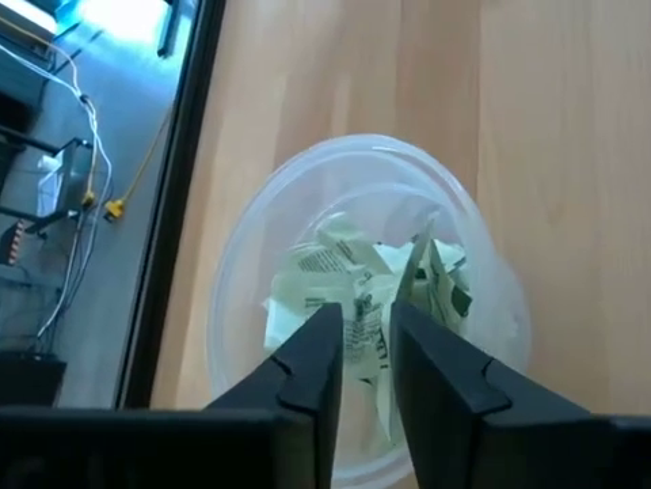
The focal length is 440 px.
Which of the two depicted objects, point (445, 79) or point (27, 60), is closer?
point (445, 79)

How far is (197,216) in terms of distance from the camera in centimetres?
33.7

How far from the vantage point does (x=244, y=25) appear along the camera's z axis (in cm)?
37.5

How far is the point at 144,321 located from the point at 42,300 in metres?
3.032

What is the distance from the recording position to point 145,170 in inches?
93.71

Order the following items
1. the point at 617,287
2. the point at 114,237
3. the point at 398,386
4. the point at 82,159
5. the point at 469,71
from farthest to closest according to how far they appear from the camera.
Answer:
1. the point at 82,159
2. the point at 114,237
3. the point at 469,71
4. the point at 617,287
5. the point at 398,386

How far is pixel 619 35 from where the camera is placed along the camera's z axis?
0.178 m

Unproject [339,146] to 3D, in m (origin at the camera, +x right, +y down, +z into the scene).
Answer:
(0.005, -0.033, 0.147)

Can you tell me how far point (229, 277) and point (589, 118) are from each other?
0.509 ft

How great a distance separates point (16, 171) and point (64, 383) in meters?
1.817

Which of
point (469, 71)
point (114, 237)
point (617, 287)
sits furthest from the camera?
point (114, 237)

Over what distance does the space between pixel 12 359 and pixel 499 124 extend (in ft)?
9.445

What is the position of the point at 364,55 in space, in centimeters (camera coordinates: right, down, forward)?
(2.4, -11.6, 27.0)

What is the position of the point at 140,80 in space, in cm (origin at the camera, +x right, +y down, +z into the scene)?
(-119.1, -105.2, 278.4)

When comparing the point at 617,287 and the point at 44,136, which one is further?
the point at 44,136

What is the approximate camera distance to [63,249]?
2.837m

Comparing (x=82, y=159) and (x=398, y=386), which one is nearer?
(x=398, y=386)

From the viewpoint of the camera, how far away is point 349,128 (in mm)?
259

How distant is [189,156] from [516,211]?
10.81 inches

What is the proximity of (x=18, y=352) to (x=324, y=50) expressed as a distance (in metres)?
2.964

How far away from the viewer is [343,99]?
26.9cm

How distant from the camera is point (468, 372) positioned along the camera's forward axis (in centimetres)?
6.9

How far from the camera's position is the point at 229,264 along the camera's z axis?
0.171 metres
